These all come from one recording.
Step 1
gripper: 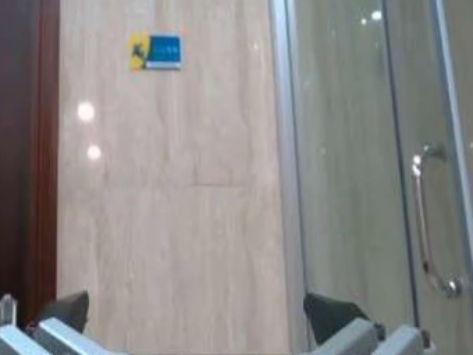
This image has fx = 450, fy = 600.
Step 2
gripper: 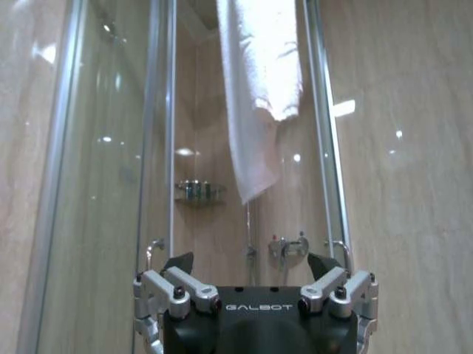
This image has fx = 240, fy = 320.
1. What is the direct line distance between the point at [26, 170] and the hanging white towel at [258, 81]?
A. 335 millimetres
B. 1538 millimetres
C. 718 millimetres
C
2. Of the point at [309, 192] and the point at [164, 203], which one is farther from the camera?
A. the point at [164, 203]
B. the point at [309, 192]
B
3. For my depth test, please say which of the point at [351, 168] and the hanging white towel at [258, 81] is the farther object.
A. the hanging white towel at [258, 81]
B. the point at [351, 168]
B
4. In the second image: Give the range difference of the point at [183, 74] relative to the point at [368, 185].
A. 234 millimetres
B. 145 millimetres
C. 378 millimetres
C
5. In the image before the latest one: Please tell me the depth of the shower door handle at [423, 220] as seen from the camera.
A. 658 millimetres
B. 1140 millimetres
A
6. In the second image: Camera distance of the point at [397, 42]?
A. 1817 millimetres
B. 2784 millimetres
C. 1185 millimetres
C
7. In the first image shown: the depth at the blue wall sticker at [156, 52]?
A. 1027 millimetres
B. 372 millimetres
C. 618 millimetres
A
